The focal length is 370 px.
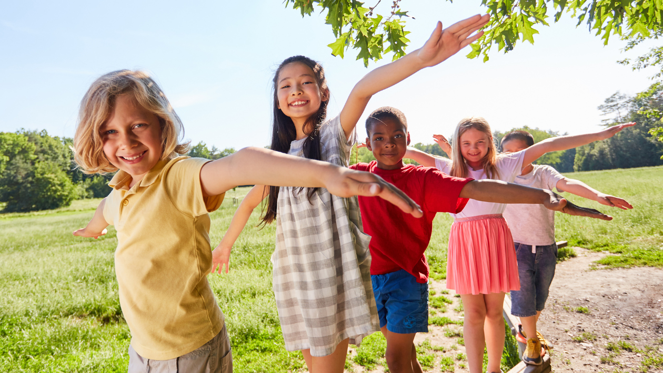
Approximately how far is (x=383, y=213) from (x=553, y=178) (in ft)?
6.86

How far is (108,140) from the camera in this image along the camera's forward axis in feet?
5.23

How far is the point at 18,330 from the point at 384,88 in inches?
249

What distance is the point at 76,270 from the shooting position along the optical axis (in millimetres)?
8695

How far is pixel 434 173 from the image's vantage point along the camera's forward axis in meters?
2.20

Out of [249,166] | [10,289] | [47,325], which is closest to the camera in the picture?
[249,166]

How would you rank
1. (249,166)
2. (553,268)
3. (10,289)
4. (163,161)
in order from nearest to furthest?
1. (249,166)
2. (163,161)
3. (553,268)
4. (10,289)

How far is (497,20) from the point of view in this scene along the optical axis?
366cm

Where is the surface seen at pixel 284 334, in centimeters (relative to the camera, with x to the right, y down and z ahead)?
(-25, 79, 196)

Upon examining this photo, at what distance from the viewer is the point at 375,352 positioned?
13.2 feet

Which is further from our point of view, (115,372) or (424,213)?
(115,372)

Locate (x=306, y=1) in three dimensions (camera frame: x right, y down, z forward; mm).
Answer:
(-224, -1664, 3297)

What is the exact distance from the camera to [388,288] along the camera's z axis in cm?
242

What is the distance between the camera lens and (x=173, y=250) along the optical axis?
156 cm

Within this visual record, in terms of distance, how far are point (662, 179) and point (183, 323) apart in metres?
31.1

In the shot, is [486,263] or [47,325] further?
[47,325]

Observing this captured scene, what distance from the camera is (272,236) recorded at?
39.0ft

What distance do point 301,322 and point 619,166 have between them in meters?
63.3

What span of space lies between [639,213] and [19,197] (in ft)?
221

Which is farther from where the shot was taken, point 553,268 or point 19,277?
point 19,277

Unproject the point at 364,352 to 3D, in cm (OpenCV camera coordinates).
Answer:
(37, 181, 402)

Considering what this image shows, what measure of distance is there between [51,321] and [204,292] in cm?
545

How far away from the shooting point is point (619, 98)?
105 ft
